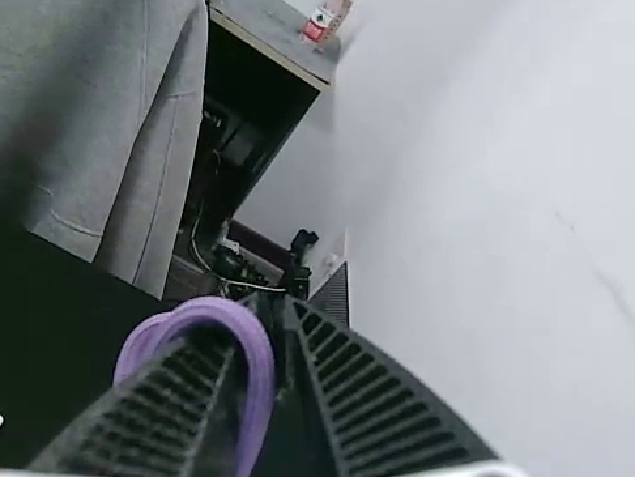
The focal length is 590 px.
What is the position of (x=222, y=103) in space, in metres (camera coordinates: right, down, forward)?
(-0.290, -0.411, 1.783)

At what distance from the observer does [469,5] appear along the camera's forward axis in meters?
1.589

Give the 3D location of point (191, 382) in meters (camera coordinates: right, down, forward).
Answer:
(-0.021, 0.024, 0.102)

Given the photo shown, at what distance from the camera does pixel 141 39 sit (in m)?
0.639

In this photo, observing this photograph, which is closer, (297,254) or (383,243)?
(383,243)

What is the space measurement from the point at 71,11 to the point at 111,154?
0.165 metres

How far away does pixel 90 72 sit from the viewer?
25.84 inches

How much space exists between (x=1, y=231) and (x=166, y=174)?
21.8 centimetres

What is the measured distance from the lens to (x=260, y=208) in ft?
6.695

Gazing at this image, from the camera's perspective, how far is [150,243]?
76.0 cm

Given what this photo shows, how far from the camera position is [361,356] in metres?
0.110

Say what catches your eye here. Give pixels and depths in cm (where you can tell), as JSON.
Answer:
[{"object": "bottle", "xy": [323, 13]}, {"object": "grey seat", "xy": [34, 93], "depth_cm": 65.9}]

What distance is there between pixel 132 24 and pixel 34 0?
0.098 metres

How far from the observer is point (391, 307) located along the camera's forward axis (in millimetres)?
1191

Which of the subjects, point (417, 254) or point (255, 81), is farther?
point (255, 81)

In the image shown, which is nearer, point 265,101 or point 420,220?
point 420,220

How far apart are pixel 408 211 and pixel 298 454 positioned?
864mm

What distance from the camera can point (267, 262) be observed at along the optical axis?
6.454 feet
